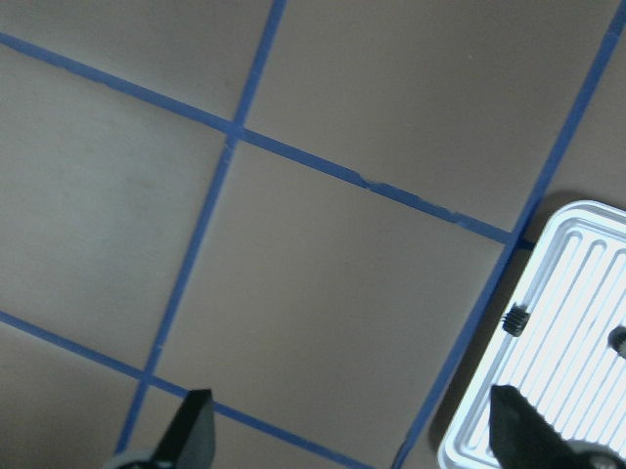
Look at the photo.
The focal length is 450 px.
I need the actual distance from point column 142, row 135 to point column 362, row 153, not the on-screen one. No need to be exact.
Close to 18 centimeters.
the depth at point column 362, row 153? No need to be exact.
It's about 36 centimeters away.
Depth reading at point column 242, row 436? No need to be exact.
Somewhere near 43 centimeters.
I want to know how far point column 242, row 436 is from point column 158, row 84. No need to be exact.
Just about 32 centimeters.
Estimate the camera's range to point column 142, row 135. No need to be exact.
Depth: 38 centimeters.
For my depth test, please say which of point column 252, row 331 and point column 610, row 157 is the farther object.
Farther: point column 252, row 331
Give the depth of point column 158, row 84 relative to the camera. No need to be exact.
Somewhere near 37 centimeters.
